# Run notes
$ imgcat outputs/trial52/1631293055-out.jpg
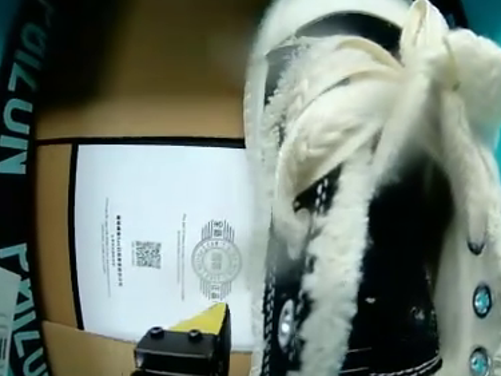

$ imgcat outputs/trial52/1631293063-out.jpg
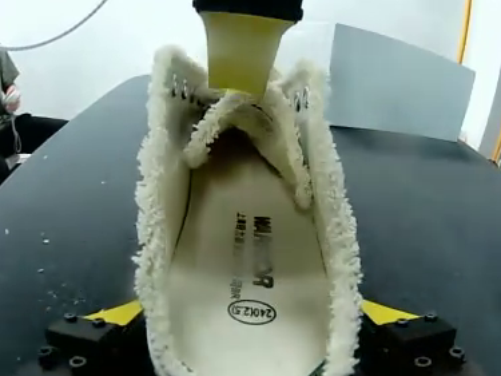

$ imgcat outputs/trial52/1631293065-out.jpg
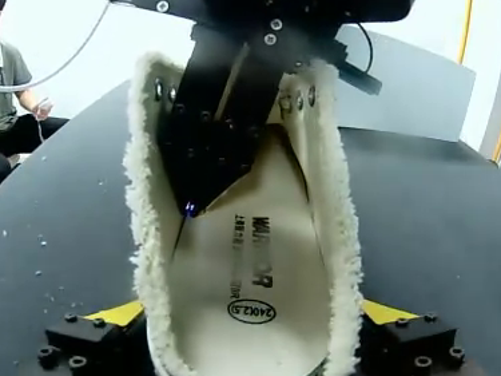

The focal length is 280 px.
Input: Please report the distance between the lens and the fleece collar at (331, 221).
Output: 9.4 cm
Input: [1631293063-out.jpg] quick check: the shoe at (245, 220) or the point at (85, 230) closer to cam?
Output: The shoe at (245, 220)
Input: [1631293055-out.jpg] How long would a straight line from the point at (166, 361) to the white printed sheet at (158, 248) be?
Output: 7.5 cm
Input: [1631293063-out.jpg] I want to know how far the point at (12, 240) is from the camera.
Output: 13.9 cm
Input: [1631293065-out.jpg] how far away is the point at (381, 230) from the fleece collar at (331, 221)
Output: 11.1 cm
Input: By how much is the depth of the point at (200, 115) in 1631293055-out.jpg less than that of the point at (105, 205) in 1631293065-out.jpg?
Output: 4.4 cm
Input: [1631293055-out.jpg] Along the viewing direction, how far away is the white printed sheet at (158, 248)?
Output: 13.8 cm
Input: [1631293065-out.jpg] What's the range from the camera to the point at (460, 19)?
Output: 117.6 cm
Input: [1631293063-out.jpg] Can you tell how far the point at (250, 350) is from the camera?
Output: 7.4 cm
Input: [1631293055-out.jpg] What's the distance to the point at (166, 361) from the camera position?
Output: 6.9 cm
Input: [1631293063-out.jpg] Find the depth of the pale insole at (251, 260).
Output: 11.0 cm
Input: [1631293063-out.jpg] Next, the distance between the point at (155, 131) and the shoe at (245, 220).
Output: 5.5 cm
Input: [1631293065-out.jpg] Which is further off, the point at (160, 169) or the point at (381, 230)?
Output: The point at (381, 230)
